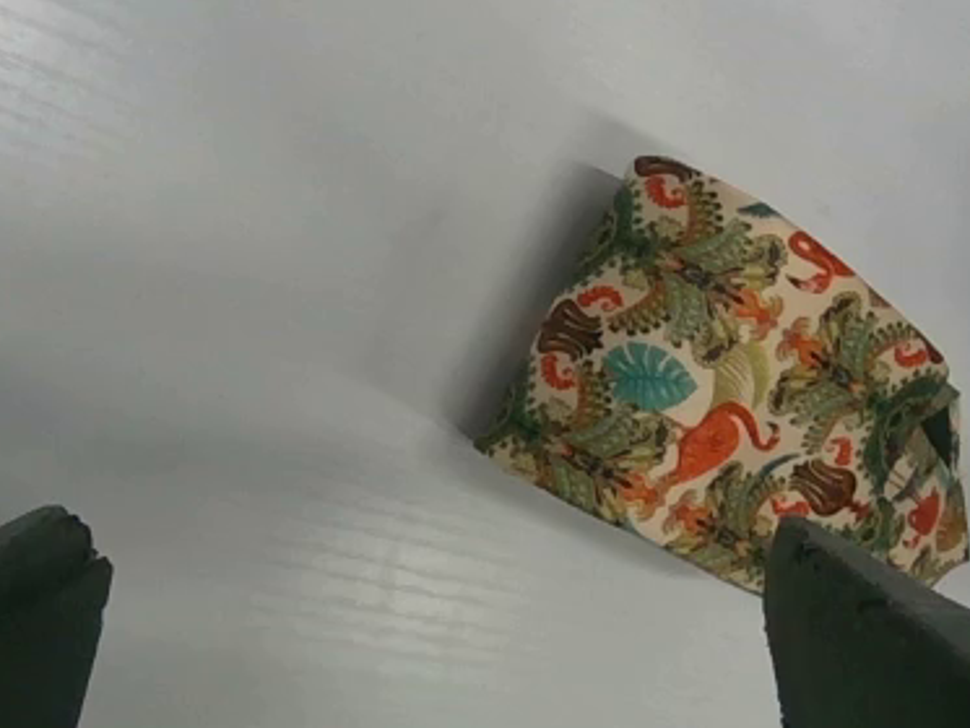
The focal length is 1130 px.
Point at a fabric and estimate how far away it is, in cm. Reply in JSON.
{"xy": [734, 404], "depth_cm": 21.1}
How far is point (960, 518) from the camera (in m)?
0.342
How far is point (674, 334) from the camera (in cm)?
20.8
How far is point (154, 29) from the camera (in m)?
0.185
